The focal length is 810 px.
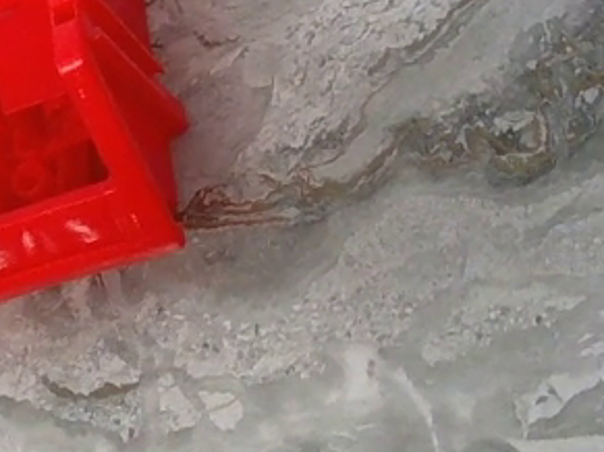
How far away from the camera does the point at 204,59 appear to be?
0.305 meters

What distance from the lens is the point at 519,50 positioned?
0.266 metres

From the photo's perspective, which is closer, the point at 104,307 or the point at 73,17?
the point at 73,17

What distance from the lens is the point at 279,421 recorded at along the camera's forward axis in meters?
0.253

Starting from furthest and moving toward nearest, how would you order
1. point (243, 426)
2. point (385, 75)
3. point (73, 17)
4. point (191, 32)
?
point (191, 32)
point (385, 75)
point (243, 426)
point (73, 17)

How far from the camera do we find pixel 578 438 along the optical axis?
225mm

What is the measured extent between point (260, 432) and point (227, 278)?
0.053 m

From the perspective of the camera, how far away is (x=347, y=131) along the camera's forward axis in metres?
0.276

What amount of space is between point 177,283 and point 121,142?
65 mm

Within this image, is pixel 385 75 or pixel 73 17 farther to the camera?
pixel 385 75

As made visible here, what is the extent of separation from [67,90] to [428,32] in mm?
123

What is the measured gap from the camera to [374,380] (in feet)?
0.811

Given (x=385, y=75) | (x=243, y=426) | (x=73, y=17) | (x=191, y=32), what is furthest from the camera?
(x=191, y=32)

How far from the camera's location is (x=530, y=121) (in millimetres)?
257

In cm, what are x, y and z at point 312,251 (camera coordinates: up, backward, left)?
(-0.9, -26.7, -0.3)

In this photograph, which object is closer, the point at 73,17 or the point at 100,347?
the point at 73,17

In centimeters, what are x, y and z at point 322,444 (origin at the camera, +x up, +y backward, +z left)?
(-6.7, -24.6, -0.6)

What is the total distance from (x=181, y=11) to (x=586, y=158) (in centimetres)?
16.0

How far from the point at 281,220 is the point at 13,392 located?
11.8 centimetres

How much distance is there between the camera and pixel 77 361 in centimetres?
28.2

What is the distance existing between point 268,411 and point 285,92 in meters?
0.111

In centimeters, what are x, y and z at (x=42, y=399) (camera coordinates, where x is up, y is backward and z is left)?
(-6.2, -28.2, 9.3)

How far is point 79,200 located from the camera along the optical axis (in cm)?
24.2
